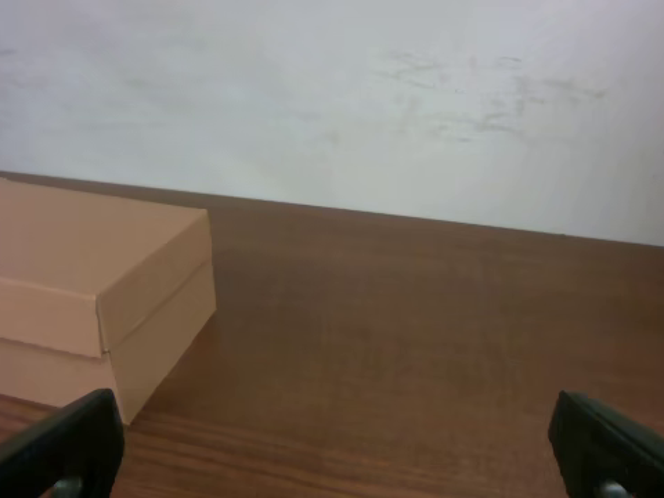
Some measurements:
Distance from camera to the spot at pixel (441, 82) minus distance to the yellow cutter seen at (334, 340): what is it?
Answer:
Can't see any yellow cutter
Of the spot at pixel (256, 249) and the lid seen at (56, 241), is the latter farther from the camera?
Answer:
No
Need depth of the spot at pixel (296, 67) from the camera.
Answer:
55.1 cm
